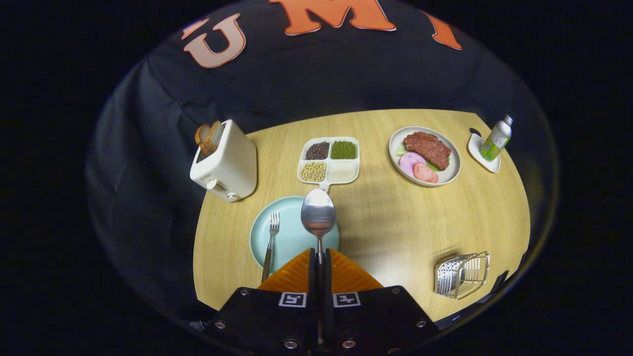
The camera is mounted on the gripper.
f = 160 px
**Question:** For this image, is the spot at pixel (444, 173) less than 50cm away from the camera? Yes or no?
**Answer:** yes

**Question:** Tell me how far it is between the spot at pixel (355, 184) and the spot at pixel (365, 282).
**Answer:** 30.6cm

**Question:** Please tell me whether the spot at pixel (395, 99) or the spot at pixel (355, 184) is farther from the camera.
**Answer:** the spot at pixel (395, 99)

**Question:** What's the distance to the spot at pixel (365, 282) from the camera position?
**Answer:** 8.1cm

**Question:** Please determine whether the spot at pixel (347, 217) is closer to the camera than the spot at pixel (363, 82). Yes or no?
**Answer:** yes

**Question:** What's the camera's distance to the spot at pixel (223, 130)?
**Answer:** 36.7cm

